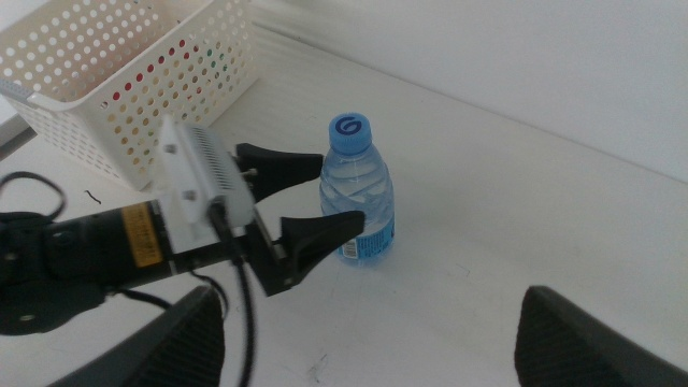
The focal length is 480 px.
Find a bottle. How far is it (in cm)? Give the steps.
Pixel: (358, 194)
Endpoints: (319, 188), (392, 188)
Apparent size = 392 - 319 = 73 px
Real size ~ 6.1 cm
Distance from the camera = focal length * real size / apparent size = 480 * 6.1 / 73 = 40.1 cm
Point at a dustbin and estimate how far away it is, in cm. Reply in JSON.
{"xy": [129, 86], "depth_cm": 48.0}
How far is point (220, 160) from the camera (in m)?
0.29
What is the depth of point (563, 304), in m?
0.10
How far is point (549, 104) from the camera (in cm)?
54.3
